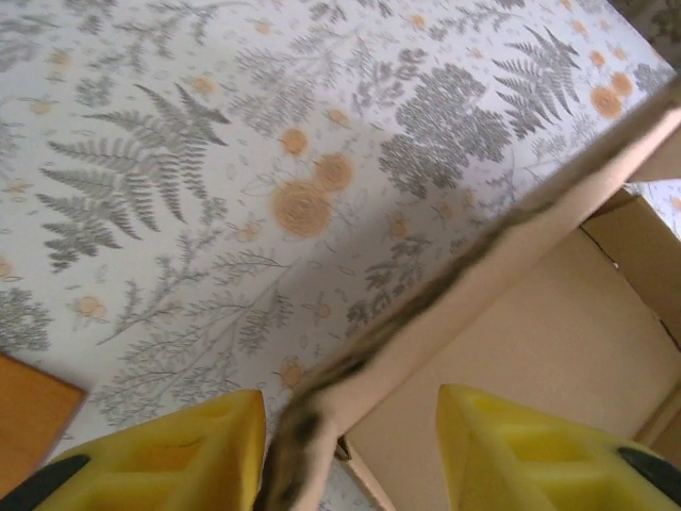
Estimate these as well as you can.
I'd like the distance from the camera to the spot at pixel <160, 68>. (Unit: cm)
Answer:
31 centimeters.
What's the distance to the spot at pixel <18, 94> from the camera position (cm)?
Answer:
28 centimeters.
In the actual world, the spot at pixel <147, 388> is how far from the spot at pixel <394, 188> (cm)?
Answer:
23 centimeters.
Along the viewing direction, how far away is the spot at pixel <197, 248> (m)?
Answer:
0.28 meters.
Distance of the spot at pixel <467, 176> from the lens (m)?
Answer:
0.36 meters.
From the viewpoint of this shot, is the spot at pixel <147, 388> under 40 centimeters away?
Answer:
Yep.
